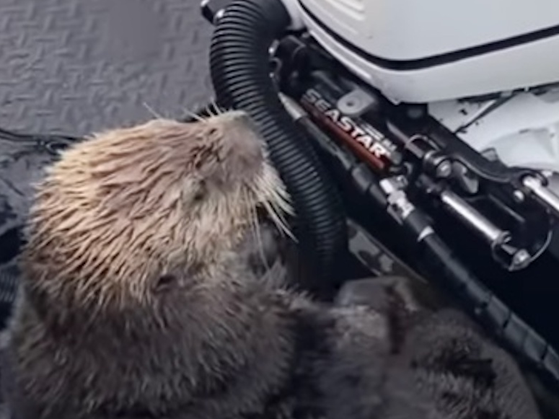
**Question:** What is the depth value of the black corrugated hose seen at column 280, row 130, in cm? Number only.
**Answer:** 283.3

